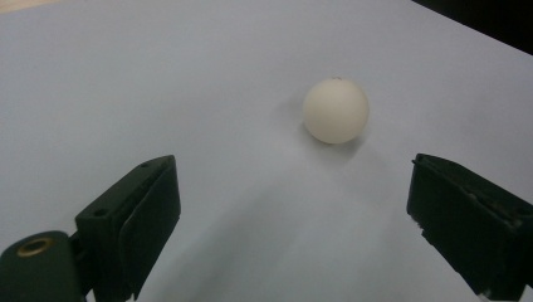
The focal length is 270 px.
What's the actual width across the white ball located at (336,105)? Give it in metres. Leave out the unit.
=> 0.037
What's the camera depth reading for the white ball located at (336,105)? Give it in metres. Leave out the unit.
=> 0.152
